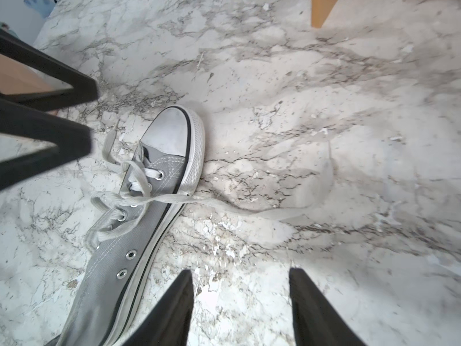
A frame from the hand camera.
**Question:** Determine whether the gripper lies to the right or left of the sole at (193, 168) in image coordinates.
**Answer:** right

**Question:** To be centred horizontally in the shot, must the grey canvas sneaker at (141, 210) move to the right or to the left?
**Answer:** right

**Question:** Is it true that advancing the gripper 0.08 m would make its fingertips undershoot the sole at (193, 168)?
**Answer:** yes

